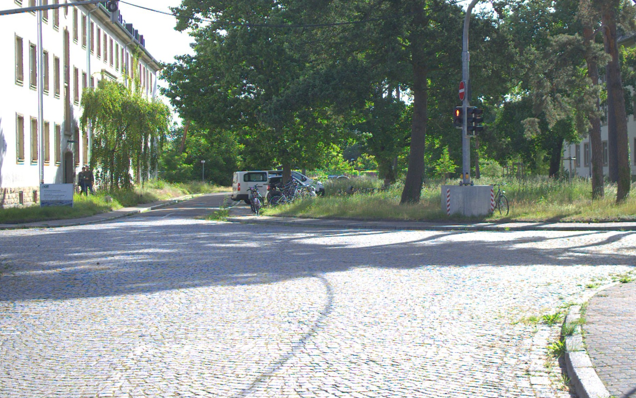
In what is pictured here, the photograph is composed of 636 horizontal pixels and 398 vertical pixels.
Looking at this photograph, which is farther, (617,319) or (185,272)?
(185,272)

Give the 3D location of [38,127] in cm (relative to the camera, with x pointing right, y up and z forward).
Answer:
(-1276, 325, 5242)

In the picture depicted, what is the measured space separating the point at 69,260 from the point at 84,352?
35.8 feet

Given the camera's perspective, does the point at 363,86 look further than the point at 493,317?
Yes

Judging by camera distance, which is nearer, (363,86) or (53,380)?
(53,380)

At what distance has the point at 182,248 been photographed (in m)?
23.4

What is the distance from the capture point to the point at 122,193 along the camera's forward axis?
59.9 m

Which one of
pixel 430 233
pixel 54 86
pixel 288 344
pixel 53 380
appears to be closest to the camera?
pixel 53 380

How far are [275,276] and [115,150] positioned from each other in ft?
162

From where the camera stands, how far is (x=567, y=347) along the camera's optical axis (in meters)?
10.5

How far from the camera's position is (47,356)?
9.77m

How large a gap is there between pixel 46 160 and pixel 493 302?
4276 cm

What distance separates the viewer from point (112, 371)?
8.98 metres

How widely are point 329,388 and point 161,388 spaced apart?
1.21 m

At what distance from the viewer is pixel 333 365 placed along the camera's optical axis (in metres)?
9.28

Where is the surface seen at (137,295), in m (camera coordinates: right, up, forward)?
(-2.27, -1.20, 14.49)

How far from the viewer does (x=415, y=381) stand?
8.67m

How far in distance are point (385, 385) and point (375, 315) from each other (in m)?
4.07

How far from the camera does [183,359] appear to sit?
30.8ft

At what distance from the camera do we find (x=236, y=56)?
5251 centimetres

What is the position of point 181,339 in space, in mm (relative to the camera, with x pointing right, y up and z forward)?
(-1272, -1301, 10702)

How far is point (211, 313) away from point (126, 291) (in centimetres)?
284

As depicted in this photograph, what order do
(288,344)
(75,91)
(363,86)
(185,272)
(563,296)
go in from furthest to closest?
(75,91) → (363,86) → (185,272) → (563,296) → (288,344)
